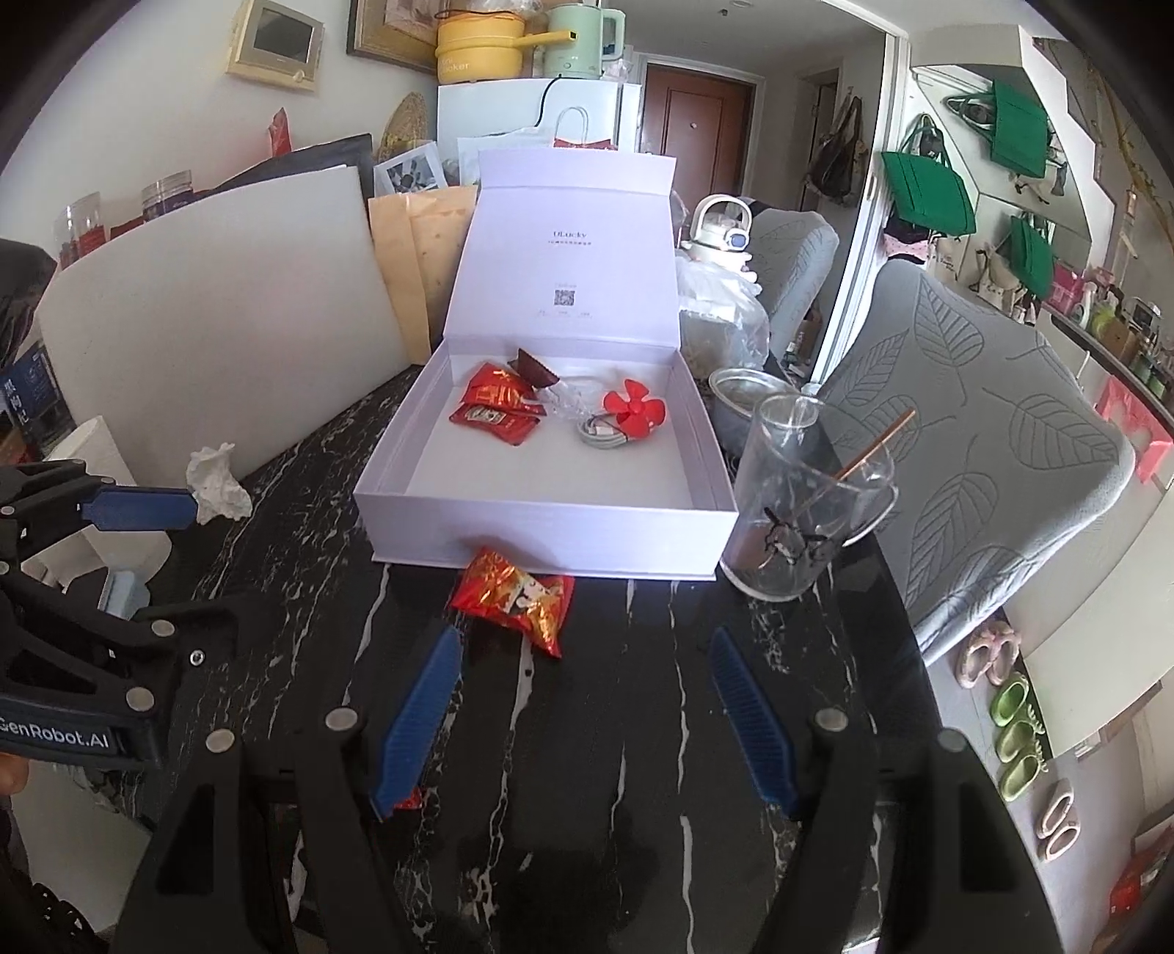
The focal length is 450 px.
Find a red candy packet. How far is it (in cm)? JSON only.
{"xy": [495, 591], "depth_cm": 23.2}
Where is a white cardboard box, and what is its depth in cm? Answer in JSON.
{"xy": [569, 227], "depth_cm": 42.2}
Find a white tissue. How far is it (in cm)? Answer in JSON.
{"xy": [213, 485], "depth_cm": 27.3}
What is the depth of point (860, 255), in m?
1.491
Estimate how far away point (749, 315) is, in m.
0.425
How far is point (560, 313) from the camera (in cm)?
40.1
